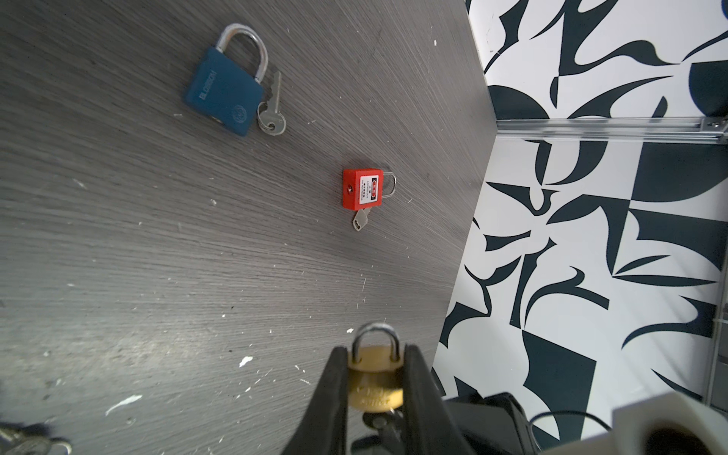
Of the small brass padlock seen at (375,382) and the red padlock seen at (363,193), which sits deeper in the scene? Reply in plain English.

The red padlock is deeper.

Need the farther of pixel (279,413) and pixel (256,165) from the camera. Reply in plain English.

The farther one is pixel (279,413).

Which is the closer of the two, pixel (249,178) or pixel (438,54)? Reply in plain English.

Pixel (249,178) is nearer.

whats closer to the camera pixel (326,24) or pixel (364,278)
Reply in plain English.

Pretty sure it's pixel (326,24).

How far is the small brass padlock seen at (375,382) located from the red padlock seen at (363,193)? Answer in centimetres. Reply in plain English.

About 20.7 centimetres apart.

